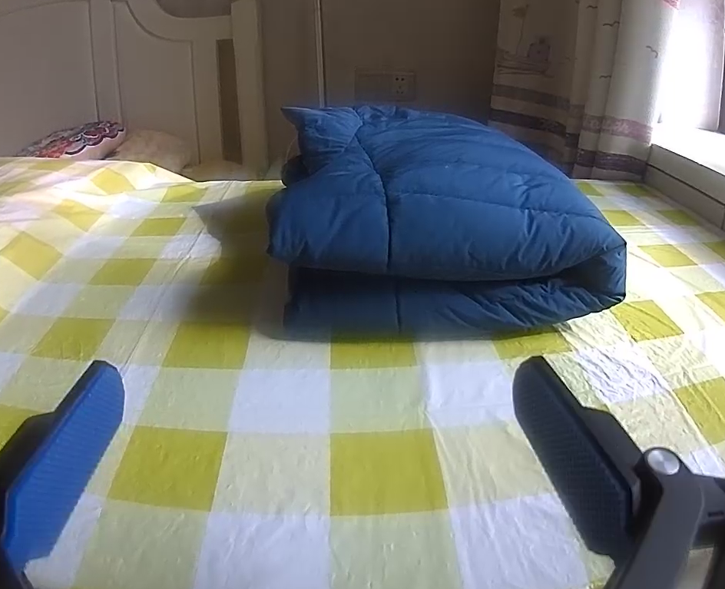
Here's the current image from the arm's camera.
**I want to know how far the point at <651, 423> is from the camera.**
I'd say 9.7 inches.

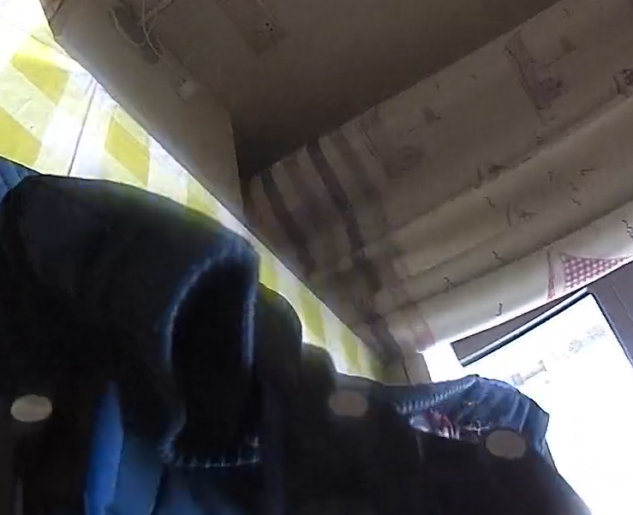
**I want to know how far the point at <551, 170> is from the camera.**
I'd say 36.3 inches.

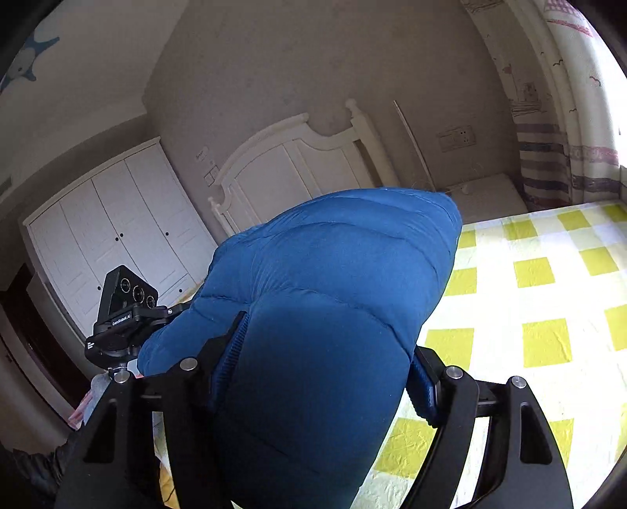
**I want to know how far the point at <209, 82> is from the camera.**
I'd say 49.6 inches.

